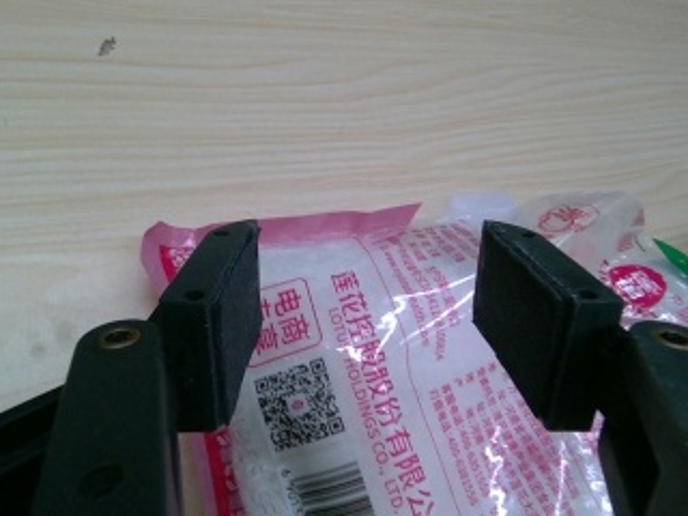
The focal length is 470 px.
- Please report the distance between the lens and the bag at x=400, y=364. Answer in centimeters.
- 14.0 centimeters
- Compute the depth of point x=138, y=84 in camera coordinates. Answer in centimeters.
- 21.7 centimeters
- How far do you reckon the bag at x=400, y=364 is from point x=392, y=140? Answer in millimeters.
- 142 millimeters
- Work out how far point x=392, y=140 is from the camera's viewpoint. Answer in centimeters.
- 24.6 centimeters
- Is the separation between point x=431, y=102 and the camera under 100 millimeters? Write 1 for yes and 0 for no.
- 0
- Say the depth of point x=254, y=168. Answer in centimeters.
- 21.0 centimeters
